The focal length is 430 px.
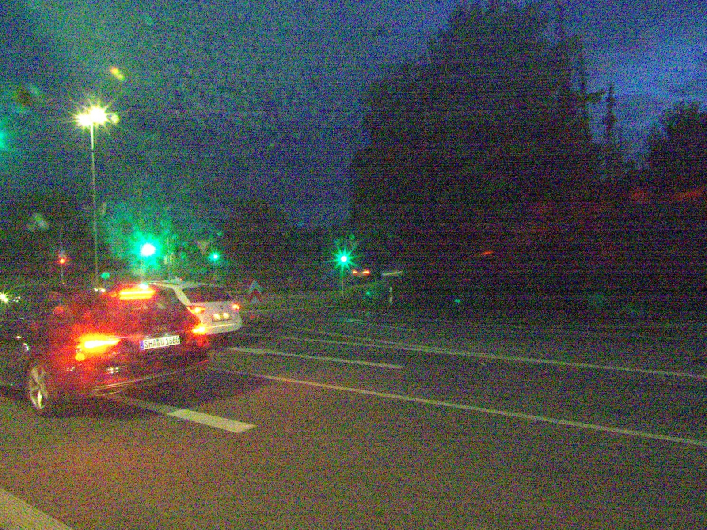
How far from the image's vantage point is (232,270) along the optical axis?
193ft

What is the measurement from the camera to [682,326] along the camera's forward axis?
11.3 metres

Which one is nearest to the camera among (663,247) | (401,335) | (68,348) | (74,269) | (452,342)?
(68,348)

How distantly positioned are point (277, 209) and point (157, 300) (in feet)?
230

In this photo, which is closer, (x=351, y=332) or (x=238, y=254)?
(x=351, y=332)

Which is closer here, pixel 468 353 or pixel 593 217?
pixel 468 353

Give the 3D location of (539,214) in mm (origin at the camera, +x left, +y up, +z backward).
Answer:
(-7767, 2017, -18115)

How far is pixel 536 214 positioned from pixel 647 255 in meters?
4.21

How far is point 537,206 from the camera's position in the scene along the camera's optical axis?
19763mm

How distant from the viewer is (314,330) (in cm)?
1235

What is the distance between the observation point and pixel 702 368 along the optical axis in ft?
23.7

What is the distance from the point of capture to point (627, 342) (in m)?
9.86

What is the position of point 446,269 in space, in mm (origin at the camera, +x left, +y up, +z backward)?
(-4601, -221, -21542)

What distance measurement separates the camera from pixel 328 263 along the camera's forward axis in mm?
79512

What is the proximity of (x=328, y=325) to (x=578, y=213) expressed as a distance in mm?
10396

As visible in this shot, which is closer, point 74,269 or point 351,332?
point 351,332

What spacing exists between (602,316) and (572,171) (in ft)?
20.0

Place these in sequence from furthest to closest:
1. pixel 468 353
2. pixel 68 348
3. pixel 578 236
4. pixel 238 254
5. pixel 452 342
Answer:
pixel 238 254, pixel 578 236, pixel 452 342, pixel 468 353, pixel 68 348

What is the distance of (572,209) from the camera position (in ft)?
57.0

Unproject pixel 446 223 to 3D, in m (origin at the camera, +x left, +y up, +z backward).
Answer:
(-4.88, 2.11, -22.86)

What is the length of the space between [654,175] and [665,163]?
0.84 meters

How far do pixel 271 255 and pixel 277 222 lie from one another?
4.90 m

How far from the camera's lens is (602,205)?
16.8 meters
